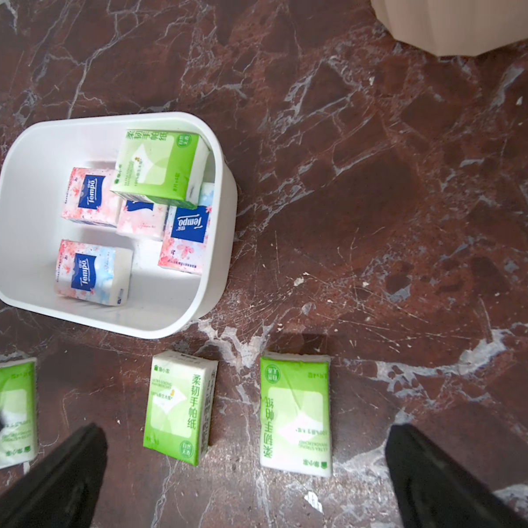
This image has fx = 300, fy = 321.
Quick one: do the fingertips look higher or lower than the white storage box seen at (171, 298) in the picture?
lower
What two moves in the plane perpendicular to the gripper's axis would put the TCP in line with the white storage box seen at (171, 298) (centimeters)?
7.2 left / 6.5 down
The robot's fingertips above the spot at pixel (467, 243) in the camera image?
no
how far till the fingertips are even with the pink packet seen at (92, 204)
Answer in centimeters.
22.5
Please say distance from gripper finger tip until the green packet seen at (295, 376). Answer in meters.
0.129
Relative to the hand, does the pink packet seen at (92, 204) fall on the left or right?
left
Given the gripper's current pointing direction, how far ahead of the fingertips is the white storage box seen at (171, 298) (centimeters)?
17.9
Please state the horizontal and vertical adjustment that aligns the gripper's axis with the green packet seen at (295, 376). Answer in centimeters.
3.5 right / 7.6 down
